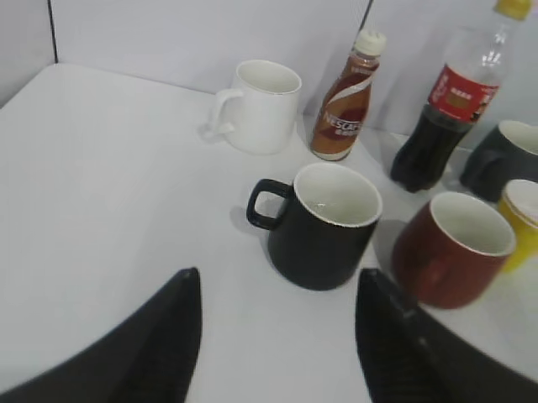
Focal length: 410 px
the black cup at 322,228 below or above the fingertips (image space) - above
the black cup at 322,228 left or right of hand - right
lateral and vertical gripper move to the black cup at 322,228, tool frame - right by 4cm / down by 7cm
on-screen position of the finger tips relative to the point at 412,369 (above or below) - above
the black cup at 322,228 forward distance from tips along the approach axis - 20cm
